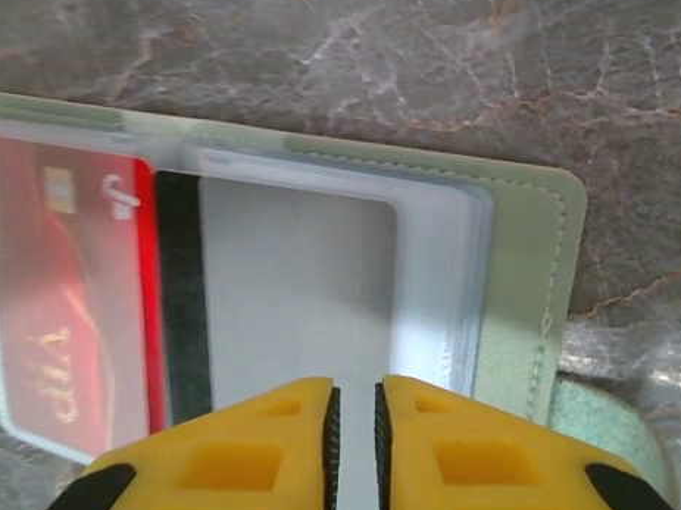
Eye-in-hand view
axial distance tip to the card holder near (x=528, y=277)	2 cm
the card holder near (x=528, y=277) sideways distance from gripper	Right 3 cm
